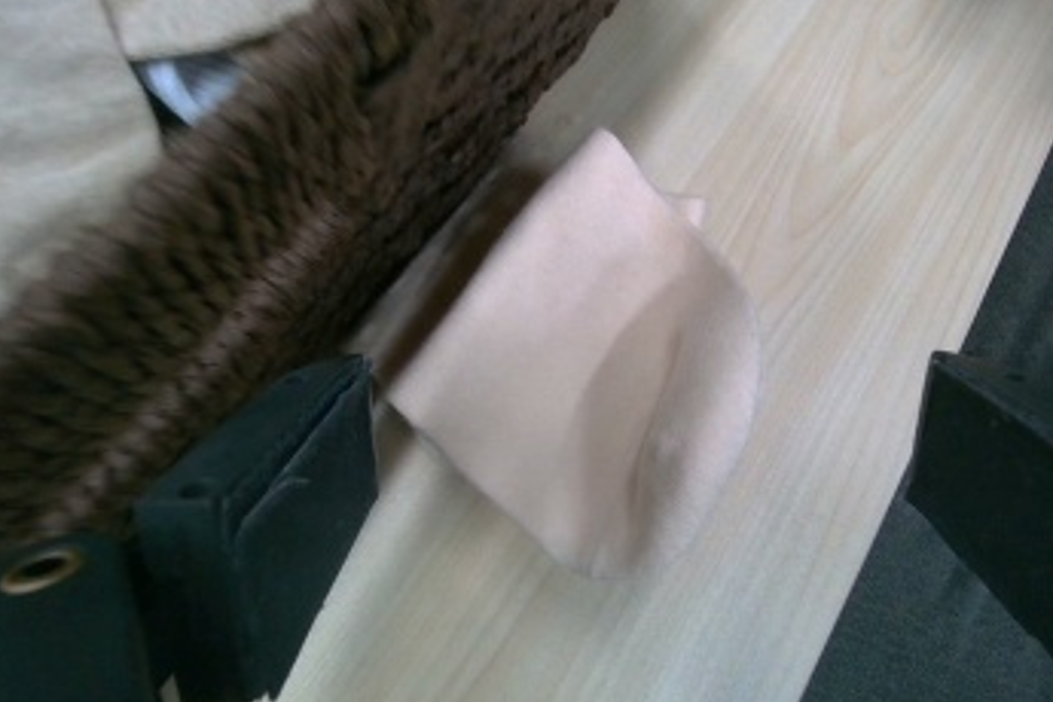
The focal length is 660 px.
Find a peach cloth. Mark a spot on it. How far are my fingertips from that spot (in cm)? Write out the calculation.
Where the fingertips would meet: at (636, 389), depth: about 11.4 cm
Peach cloth: at (578, 383), depth: about 15.2 cm
Ahead = object depth - fingertip depth = 15.2 - 11.4 = 3.8 cm
Right of the fingertips: about -1.0 cm
Down from the fingertips: about 0.1 cm
Distance = sqrt(ahead^2 + right^2 + down^2) = sqrt(3.8^2 + (-1.0)^2 + 0.1^2) = 3.9 cm
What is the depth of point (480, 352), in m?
0.147
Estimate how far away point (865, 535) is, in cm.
20.0
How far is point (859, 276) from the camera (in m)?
0.219
